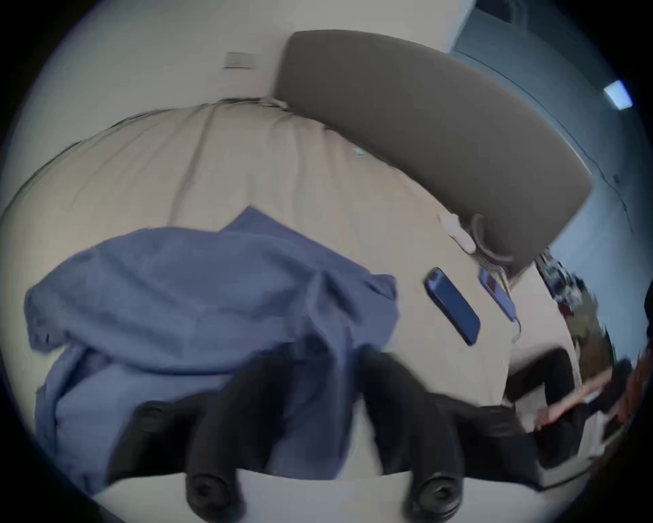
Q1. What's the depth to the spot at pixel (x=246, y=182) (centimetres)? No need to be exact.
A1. 30 cm

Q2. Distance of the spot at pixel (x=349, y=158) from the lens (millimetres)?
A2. 516 mm

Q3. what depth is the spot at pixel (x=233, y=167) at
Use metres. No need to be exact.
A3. 0.32 m

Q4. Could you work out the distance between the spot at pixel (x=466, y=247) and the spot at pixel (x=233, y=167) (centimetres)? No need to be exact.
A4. 59 cm

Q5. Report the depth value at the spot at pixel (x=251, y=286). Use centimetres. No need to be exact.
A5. 18 cm

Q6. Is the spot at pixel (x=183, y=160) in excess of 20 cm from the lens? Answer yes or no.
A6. yes

